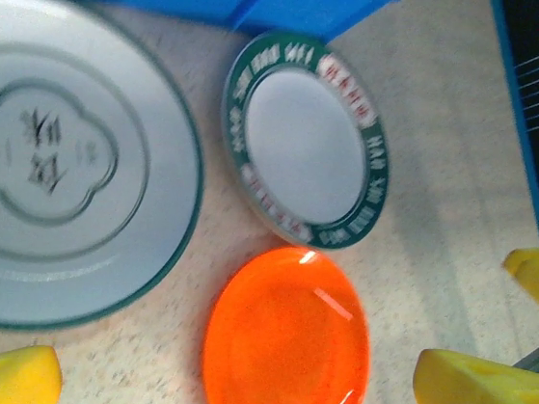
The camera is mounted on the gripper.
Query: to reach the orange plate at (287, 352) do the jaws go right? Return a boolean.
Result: True
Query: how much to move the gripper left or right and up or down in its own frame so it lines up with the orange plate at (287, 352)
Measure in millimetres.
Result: right: 38, down: 132
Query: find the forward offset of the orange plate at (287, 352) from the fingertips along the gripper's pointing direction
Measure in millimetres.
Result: 138
